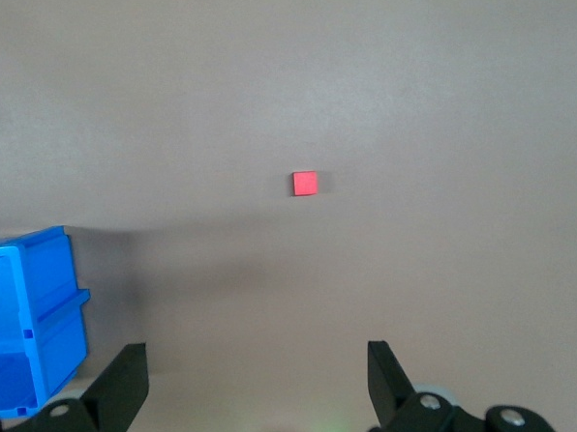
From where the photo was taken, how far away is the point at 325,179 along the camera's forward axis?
620 mm

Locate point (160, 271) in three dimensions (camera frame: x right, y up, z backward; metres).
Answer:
(-0.222, -0.095, -0.643)

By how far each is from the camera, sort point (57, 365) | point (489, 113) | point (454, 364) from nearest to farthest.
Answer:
1. point (57, 365)
2. point (489, 113)
3. point (454, 364)

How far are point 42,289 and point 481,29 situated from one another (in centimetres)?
77.6

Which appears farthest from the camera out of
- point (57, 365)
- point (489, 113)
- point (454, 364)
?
point (454, 364)

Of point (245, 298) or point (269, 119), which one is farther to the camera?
point (245, 298)

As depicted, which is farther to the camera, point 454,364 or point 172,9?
point 454,364

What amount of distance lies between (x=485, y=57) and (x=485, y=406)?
61.4cm

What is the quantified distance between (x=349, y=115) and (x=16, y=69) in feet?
1.764

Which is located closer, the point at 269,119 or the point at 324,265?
the point at 269,119

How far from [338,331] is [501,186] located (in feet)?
1.216

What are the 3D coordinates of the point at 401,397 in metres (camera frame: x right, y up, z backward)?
(0.034, -0.056, -0.115)

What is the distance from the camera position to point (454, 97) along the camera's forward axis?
0.599 m

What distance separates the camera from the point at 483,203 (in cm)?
62.9

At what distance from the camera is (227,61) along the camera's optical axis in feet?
1.928

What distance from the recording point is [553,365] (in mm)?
679

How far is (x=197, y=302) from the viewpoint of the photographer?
65.3cm

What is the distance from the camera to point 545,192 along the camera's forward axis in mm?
626

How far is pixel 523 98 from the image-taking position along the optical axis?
600mm

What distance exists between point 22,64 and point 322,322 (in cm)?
65.3

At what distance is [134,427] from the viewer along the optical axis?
2.276 ft

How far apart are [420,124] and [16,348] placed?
0.798 meters

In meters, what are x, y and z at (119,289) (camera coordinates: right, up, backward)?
(-0.295, -0.129, -0.648)
